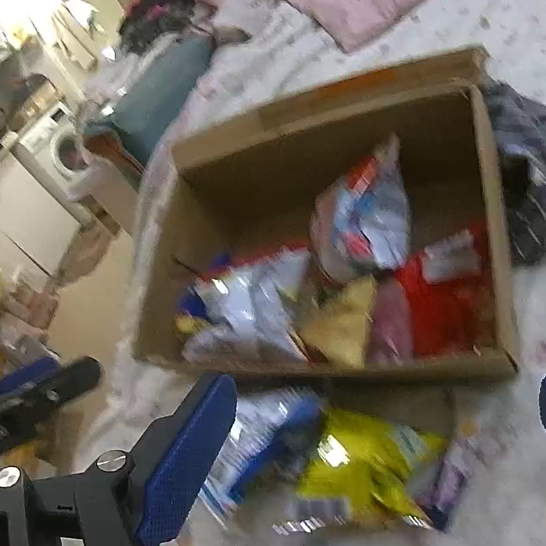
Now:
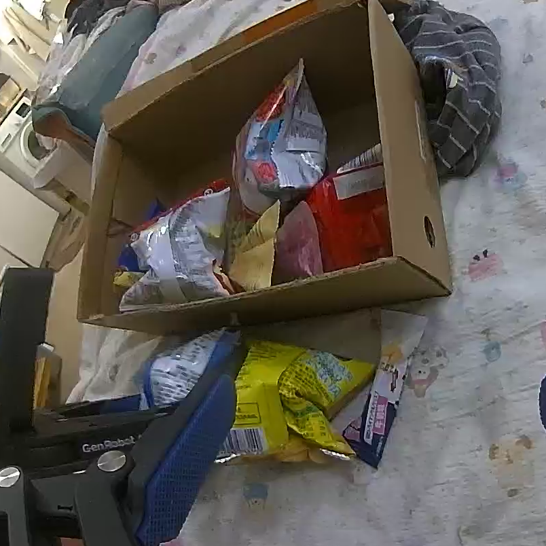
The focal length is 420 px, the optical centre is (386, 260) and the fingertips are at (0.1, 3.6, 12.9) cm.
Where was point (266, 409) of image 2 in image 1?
[353, 480]
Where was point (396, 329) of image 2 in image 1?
[470, 407]
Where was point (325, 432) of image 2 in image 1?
[404, 501]
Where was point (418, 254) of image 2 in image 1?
[510, 346]
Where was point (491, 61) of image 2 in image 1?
out of view
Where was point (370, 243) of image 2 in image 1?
[450, 325]
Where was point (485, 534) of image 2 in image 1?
out of view
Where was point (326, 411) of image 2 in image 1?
[405, 481]
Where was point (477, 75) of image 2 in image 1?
out of view
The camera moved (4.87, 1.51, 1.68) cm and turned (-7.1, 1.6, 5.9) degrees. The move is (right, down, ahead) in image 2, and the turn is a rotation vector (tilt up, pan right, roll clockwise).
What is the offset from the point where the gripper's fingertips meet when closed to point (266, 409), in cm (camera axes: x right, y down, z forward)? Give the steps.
In image 1: (353, 480)
Lens distortion: too large to triangulate
Depth ≈ 19.7 cm
Right of the camera ≈ -6.1 cm
Down from the camera ≈ 7.6 cm
Offset = (right, down, depth) − fingertips = (-6.1, 7.6, 19.7) − (0.1, 3.6, 12.9) = (-6.2, 4.0, 6.8) cm
Between the fingers? no
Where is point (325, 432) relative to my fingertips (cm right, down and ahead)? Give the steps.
In image 1: (404, 501)
Lens distortion: too large to triangulate
Depth ≈ 20.9 cm
Right of the camera ≈ -3.3 cm
Down from the camera ≈ 9.2 cm
Offset = (right, down, depth) − fingertips = (-3.3, 9.2, 20.9) − (0.1, 3.6, 12.9) = (-3.4, 5.6, 8.0) cm
Between the fingers? no
